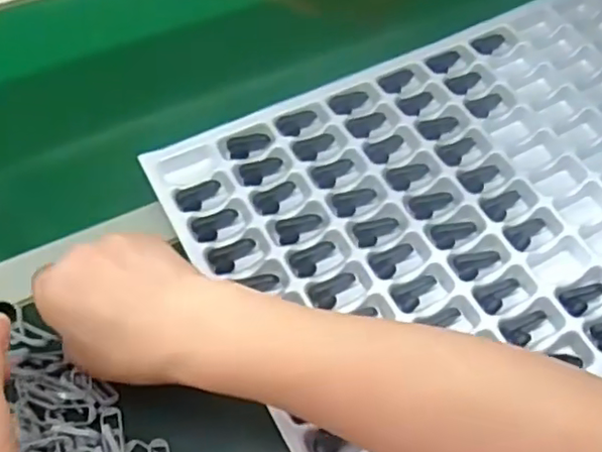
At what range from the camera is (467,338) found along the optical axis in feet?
1.024

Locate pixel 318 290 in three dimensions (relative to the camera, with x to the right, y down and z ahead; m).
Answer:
(0.014, 0.046, 0.444)

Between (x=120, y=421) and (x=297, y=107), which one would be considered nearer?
(x=120, y=421)

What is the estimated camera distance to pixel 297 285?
1.470ft

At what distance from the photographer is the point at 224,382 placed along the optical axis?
0.345 m

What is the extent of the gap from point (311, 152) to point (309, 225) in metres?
0.071

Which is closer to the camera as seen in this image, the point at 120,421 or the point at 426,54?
the point at 120,421

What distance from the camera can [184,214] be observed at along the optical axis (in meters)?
0.480

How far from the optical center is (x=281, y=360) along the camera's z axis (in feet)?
1.109

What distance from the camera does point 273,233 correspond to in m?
0.476

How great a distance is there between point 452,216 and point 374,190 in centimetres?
6.5

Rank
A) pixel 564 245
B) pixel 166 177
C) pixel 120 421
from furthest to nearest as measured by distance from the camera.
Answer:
pixel 166 177 → pixel 564 245 → pixel 120 421

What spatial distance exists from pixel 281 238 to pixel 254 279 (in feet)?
0.144

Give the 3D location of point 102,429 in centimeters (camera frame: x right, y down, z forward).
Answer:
(-12.4, 13.0, 40.8)

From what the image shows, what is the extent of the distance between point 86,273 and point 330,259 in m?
0.174

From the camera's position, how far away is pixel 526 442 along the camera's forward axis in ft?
0.937

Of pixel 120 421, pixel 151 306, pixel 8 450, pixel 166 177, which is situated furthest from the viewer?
pixel 166 177

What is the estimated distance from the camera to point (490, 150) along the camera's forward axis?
50.4cm

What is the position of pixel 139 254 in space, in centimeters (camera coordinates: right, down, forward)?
(-9.3, 1.8, 37.8)

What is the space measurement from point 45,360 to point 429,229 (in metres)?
0.284

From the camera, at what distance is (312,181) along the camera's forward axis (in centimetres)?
49.6

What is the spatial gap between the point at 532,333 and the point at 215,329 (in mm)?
221

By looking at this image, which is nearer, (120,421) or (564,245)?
(120,421)
